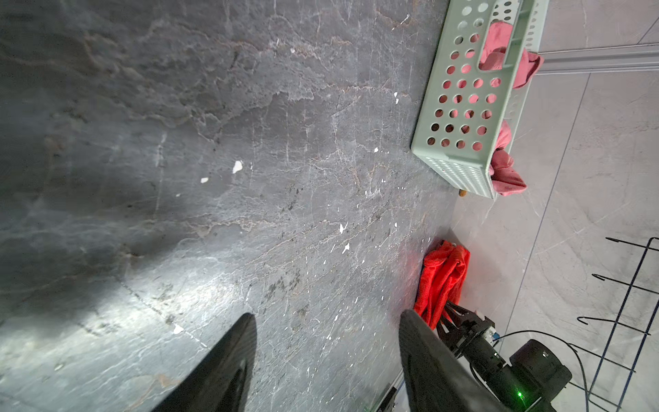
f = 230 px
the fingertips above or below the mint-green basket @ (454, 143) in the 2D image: below
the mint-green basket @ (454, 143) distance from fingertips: 9 in
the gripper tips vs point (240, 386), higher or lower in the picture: higher
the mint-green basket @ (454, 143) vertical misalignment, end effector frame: up by 1 in
